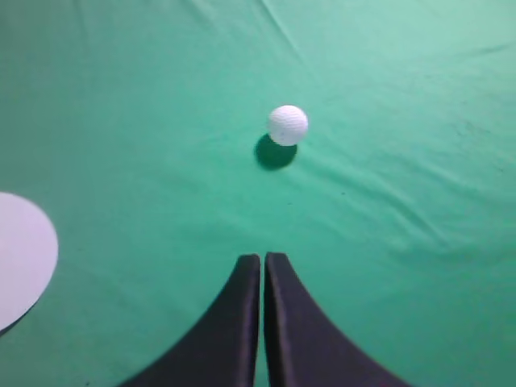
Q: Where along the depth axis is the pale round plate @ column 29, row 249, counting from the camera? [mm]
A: 315
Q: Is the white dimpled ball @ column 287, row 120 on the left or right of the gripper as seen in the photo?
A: right
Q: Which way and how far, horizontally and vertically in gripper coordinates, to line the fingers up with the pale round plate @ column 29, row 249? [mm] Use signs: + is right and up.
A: (-184, -91)
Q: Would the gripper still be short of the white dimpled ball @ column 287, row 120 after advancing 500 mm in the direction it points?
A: No
